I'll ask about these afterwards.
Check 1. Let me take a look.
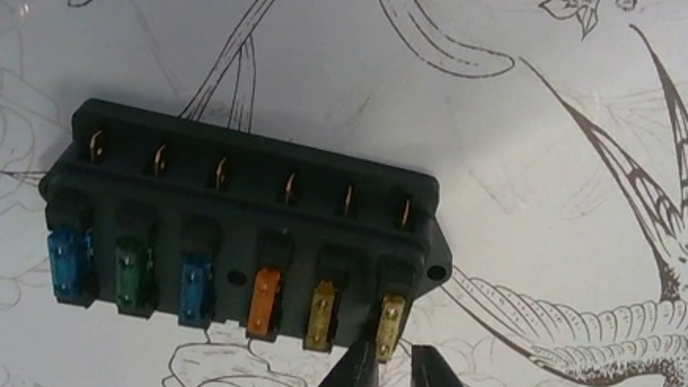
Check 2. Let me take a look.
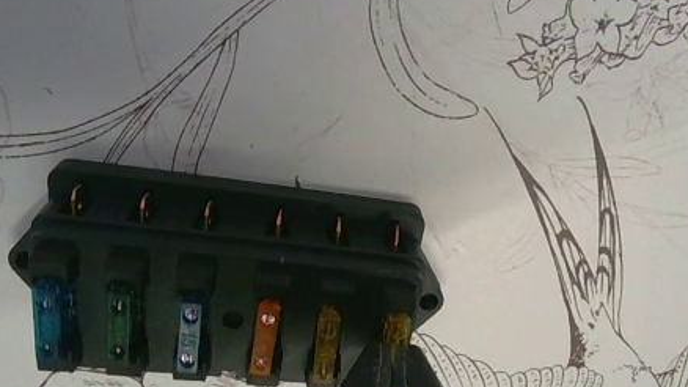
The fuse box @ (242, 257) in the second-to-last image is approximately 2 inches in width.
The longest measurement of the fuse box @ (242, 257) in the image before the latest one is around 4 inches.
